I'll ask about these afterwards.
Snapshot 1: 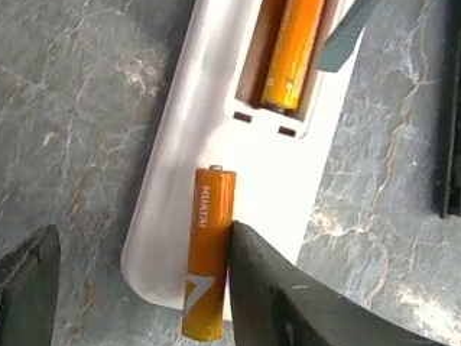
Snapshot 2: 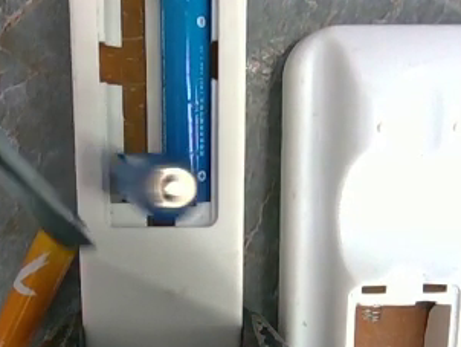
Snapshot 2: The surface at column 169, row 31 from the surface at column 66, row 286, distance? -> 2.6 inches
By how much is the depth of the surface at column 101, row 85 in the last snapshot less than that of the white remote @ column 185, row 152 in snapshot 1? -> 1.1 inches
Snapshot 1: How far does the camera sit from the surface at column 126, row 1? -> 6.3 inches
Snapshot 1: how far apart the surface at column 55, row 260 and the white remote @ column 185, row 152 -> 1.7 inches
